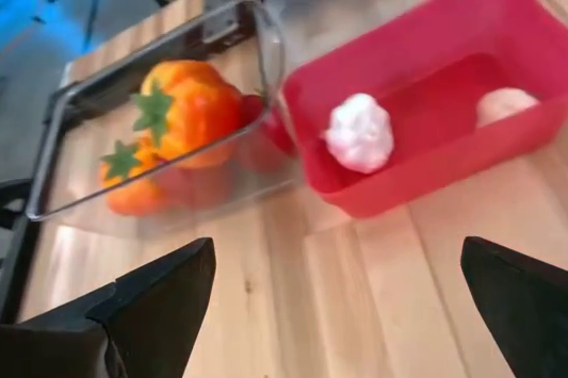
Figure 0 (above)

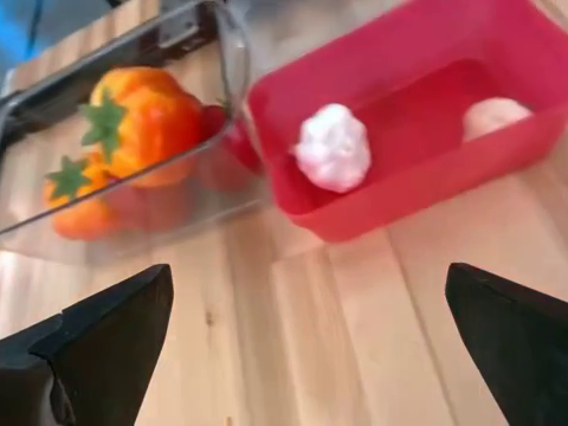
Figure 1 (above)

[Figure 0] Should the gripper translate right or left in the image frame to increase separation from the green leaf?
Right
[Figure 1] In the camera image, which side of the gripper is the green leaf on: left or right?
Left
